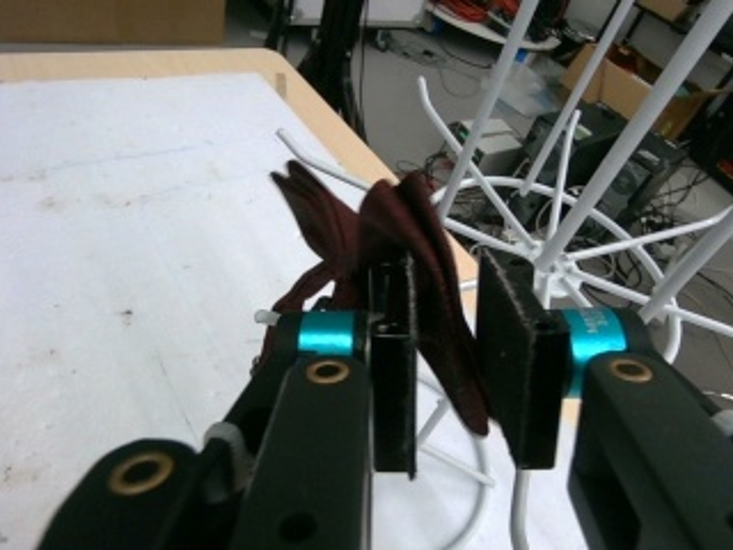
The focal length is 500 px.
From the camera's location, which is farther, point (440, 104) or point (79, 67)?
point (440, 104)

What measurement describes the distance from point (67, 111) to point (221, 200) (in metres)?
0.181

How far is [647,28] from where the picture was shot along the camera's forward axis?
2577mm

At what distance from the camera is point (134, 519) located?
0.159 ft

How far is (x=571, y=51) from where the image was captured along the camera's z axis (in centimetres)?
281.5

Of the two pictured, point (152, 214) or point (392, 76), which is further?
point (392, 76)

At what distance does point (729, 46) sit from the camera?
227.0 cm

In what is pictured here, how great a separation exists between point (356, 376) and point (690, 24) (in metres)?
3.090

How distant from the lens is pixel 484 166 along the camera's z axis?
1.737 m

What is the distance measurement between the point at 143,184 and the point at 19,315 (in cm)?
15.5

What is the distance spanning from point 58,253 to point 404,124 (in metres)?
1.817

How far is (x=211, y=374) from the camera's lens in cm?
34.1

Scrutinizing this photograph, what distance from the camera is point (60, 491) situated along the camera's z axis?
0.275 metres

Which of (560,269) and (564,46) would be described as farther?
(564,46)

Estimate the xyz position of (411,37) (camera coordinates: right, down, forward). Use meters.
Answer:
(0.245, -1.284, 2.676)

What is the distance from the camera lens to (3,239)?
1.226ft

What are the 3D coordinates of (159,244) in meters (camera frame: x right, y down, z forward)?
(-0.164, -0.025, 0.405)
